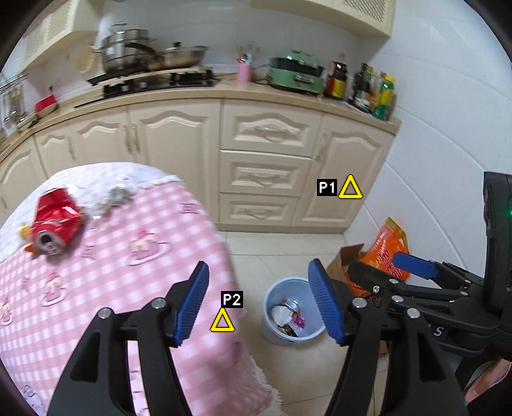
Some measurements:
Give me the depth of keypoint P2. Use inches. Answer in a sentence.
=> The z-distance from the camera to keypoint P2 is 6.3 in.
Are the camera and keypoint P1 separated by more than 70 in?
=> no
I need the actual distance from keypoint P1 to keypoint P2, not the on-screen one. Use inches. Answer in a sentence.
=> Measured point to point, keypoint P1 and keypoint P2 are 39.6 in apart.
